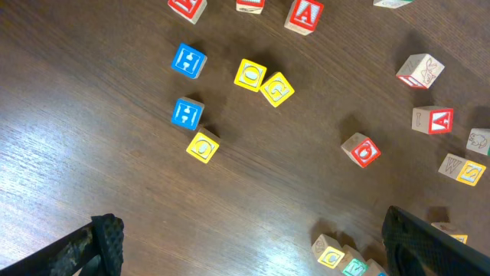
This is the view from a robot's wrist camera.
What's the actual width across the wooden block at [421, 70]? Just about 0.040 m.
Quick one: is the small yellow block at [250, 73] under 0.06 m wide? (yes/no) yes
Distance of the wooden block at [421, 70] from the lens? About 0.293 m from the camera.
